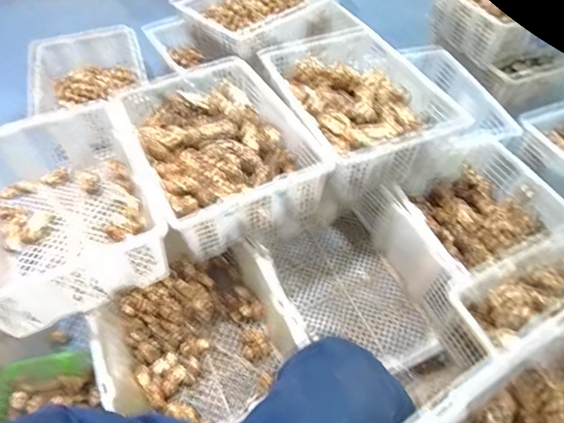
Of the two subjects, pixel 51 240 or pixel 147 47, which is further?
pixel 147 47

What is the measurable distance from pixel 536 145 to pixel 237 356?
101.7 centimetres

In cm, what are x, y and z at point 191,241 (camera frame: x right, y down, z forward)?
(-17.7, 5.9, 75.8)

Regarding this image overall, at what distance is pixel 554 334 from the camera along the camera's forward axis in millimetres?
408

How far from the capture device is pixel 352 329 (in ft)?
2.965

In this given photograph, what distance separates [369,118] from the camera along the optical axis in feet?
3.117

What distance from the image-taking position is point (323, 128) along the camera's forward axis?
3.047 ft

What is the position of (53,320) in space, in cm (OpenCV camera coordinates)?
(-43.8, 20.8, 74.2)

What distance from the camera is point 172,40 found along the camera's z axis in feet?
4.877

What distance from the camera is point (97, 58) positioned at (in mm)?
1430

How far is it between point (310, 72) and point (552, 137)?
71.8 cm

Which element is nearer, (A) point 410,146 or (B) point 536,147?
(A) point 410,146

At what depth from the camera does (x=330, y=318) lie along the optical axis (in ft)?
3.018

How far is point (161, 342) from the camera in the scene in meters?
0.867

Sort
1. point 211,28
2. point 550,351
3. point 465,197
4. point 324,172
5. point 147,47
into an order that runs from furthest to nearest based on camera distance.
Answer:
point 147,47, point 211,28, point 465,197, point 324,172, point 550,351

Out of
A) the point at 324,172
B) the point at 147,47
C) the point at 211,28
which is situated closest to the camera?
the point at 324,172

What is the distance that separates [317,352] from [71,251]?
64.6 centimetres

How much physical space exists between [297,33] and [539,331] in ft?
3.551

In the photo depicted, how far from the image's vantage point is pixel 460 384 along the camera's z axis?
16.08 inches

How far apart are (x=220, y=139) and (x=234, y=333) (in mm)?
452

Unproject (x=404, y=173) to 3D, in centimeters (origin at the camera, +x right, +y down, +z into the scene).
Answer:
(30.2, -9.4, 95.5)

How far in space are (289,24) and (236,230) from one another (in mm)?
718

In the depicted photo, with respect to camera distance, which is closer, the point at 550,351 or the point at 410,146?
the point at 550,351
